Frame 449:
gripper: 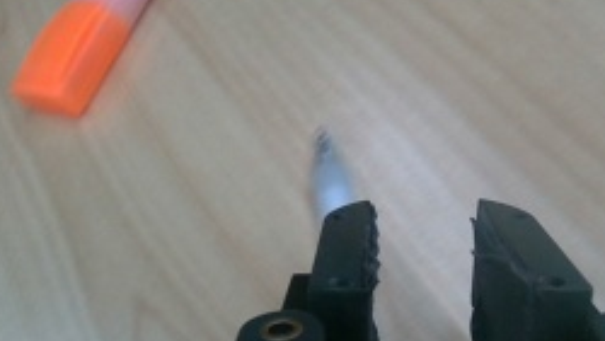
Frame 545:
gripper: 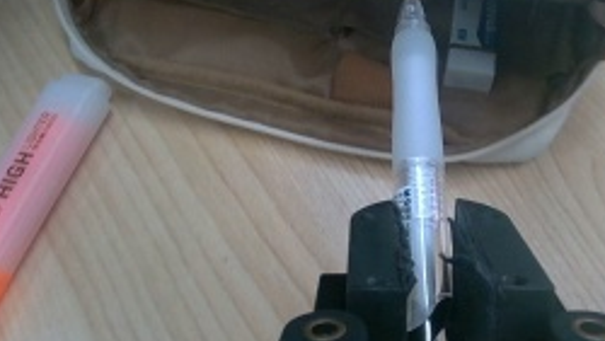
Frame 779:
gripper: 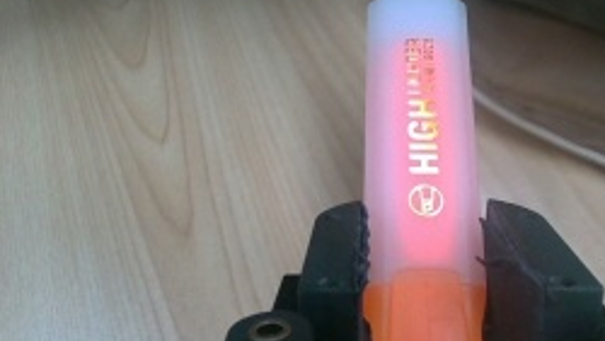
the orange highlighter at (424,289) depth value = 7.8 centimeters.
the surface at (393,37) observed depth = 10.8 centimeters.
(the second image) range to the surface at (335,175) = 19.5 centimeters.
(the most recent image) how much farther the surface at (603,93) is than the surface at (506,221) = 8.7 centimeters.
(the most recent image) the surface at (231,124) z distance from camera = 19.9 centimeters.
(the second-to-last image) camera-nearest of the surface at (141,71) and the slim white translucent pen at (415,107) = The slim white translucent pen at (415,107).
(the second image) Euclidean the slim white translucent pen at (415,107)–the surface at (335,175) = 9.2 centimeters.
